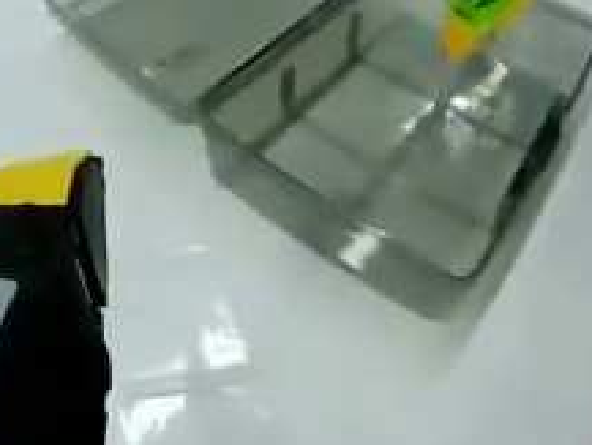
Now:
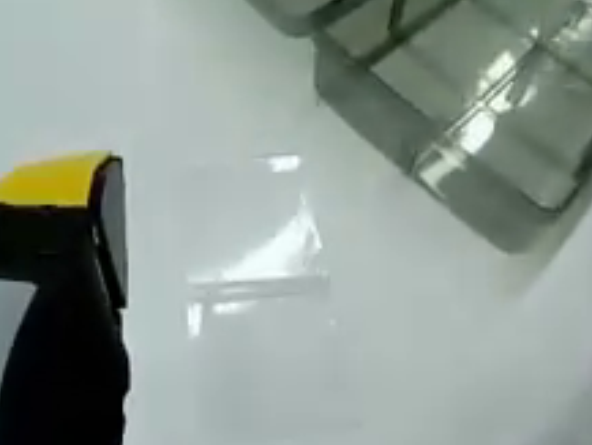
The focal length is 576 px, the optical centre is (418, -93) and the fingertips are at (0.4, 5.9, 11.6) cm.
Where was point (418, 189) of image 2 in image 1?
[330, 266]
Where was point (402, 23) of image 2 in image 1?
[295, 98]
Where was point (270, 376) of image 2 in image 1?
out of view
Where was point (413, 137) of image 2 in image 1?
[314, 217]
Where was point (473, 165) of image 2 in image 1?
[383, 236]
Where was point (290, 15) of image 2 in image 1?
[178, 101]
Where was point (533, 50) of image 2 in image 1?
[435, 110]
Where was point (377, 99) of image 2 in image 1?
[273, 182]
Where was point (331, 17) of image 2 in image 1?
[218, 101]
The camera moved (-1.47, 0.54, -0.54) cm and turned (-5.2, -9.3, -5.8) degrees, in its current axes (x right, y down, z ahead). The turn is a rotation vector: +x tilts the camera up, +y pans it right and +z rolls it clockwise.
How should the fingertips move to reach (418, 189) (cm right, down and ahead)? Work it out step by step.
Same point in image 1: (330, 266)
Lens distortion: too large to triangulate
Depth ~ 20.4 cm
Right of the camera ~ 0.0 cm
Down from the camera ~ 11.0 cm
Offset = (right, down, depth) - fingertips = (0.0, 11.0, 20.4) - (0.4, 5.9, 11.6) = (-0.4, 5.1, 8.8) cm
Would closing now pinch that exact spot? no
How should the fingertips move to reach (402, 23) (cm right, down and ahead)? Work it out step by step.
Same point in image 1: (295, 98)
Lens distortion: too large to triangulate
Depth ~ 26.5 cm
Right of the camera = (x - centre x) * depth / focal length = (402 - 418) * 26.5 / 576 = -0.7 cm
Down from the camera = (y - centre y) * depth / focal length = (23 - (-93)) * 26.5 / 576 = 5.3 cm
Offset = (right, down, depth) - fingertips = (-0.7, 5.3, 26.5) - (0.4, 5.9, 11.6) = (-1.1, -0.6, 14.9) cm
Would closing now pinch that exact spot? no
